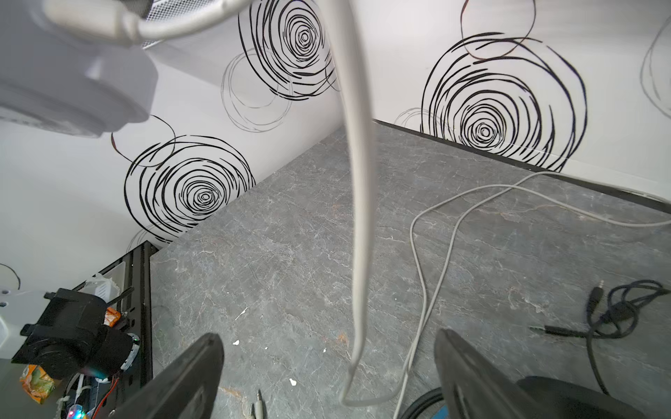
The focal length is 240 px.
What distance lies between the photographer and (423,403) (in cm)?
25.1

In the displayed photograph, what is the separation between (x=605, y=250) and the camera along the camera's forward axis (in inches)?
12.04

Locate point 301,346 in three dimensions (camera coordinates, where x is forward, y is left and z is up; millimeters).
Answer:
(339, 39, -187)

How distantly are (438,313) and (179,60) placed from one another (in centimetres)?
69.5

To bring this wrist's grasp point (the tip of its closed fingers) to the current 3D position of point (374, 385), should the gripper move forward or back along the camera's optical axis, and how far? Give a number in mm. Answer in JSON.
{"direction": "forward", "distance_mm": 189}

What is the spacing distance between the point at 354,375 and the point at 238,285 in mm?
262

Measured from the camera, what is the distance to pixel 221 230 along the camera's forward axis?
1.893 feet

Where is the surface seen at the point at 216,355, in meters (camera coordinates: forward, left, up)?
(0.090, 0.043, -0.053)

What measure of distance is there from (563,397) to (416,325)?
0.152 meters

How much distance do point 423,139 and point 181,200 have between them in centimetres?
66.3

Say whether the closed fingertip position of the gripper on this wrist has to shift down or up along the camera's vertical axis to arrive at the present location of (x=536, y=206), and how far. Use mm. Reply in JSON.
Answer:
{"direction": "up", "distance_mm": 53}

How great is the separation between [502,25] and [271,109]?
21.44 inches

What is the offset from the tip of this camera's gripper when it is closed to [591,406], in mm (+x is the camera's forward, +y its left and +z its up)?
(70, -187, -80)

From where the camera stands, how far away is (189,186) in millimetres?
649

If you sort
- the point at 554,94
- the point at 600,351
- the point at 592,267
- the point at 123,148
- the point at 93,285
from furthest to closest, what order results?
the point at 93,285 > the point at 123,148 > the point at 554,94 > the point at 592,267 > the point at 600,351

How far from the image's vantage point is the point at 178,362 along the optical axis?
0.075 metres

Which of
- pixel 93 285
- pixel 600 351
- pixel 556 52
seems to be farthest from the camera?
pixel 93 285

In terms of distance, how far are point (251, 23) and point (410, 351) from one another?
0.723 meters

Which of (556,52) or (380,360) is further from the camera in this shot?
(556,52)

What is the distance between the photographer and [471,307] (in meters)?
0.307

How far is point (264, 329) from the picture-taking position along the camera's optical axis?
1.225 feet

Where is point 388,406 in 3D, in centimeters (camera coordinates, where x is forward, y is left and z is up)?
(26.7, -6.9, -21.2)

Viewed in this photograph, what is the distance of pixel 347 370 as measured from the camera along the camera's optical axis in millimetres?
302

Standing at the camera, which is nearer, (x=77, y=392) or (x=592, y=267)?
(x=592, y=267)

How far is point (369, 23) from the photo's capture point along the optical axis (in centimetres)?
61.0

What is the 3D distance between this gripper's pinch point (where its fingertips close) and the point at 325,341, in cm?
27.2
